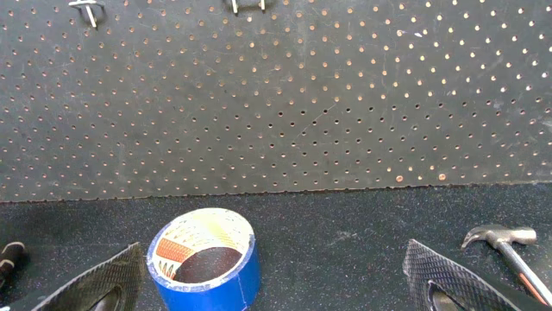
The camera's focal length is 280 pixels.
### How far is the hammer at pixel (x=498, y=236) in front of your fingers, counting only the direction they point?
13.3 centimeters.

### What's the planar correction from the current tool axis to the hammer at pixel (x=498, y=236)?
Right: 21.3 centimeters, down: 12.0 centimeters.

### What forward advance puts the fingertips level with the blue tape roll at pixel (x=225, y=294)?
7.1 centimeters.

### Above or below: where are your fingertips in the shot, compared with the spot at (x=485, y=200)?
Below.

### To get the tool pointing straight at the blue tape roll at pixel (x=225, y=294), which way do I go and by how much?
Left: 4.0 centimeters, down: 12.6 centimeters.

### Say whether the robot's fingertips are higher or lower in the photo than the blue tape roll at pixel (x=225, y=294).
Higher.

